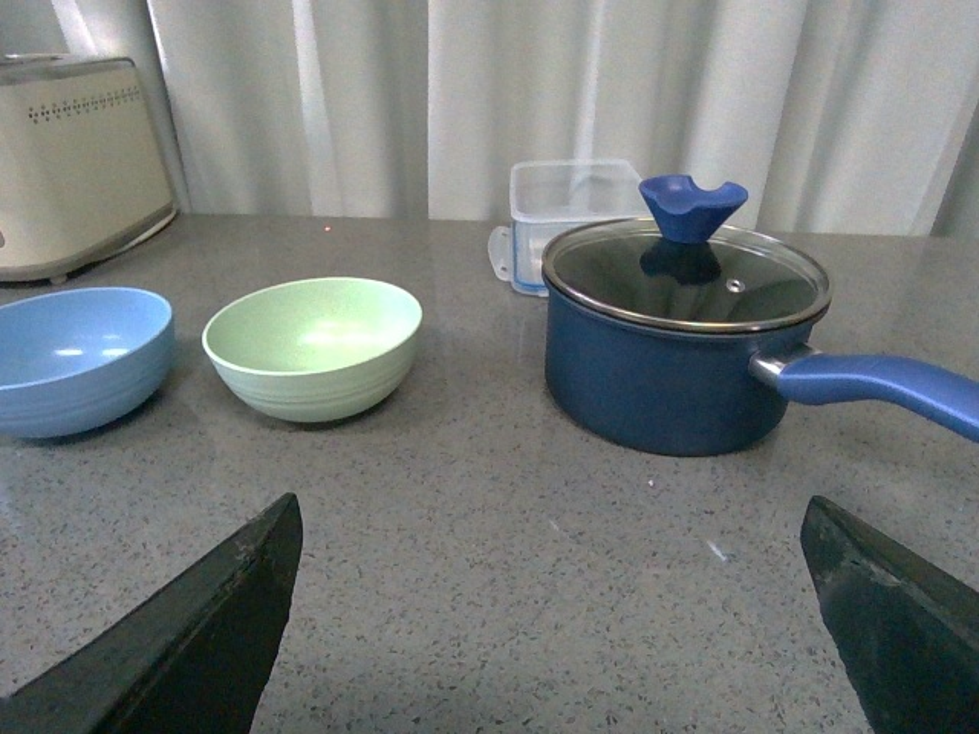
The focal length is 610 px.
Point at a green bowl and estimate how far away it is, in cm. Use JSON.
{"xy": [314, 350], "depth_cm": 42.7}
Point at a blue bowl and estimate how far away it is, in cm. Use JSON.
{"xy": [86, 352], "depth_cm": 42.5}
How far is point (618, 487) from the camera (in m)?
0.328
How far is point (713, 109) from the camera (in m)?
0.643
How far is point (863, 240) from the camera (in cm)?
67.5
